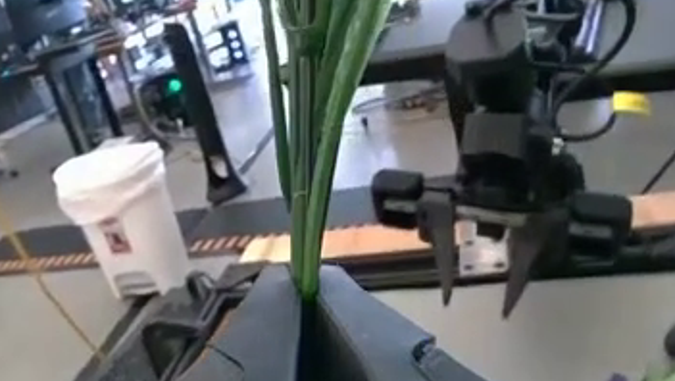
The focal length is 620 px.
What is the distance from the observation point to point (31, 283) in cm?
294.2

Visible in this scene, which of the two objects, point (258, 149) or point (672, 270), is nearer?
point (672, 270)

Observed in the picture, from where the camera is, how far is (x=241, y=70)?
17.591ft

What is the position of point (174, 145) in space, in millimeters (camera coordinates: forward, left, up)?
(4413, 1189, 327)

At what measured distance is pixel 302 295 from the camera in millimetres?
92

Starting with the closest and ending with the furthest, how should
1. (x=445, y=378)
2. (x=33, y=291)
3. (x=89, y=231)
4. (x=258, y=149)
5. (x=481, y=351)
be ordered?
1. (x=445, y=378)
2. (x=481, y=351)
3. (x=89, y=231)
4. (x=33, y=291)
5. (x=258, y=149)

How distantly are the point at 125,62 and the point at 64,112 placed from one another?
0.678 m

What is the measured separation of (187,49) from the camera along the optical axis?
10.510 ft

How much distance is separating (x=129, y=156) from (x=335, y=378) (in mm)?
2520

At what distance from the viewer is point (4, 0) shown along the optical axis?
147.04 inches

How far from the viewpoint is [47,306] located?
2.701 metres

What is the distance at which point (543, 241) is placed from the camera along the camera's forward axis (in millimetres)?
472

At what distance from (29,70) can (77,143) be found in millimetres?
592

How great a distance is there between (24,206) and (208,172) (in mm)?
1530

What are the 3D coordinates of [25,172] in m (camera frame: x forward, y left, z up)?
(4.763, 2.527, 0.149)

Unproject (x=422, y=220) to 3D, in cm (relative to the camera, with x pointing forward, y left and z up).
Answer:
(50.6, -6.4, -2.4)

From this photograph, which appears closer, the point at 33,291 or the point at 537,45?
the point at 537,45

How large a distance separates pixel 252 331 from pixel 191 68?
10.870ft

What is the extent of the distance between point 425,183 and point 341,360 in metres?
0.446

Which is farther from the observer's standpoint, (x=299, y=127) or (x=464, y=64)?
(x=464, y=64)

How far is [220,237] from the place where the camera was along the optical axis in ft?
9.724

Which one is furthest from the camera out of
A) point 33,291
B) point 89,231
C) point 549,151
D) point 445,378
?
point 33,291

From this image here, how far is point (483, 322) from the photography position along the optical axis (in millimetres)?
622
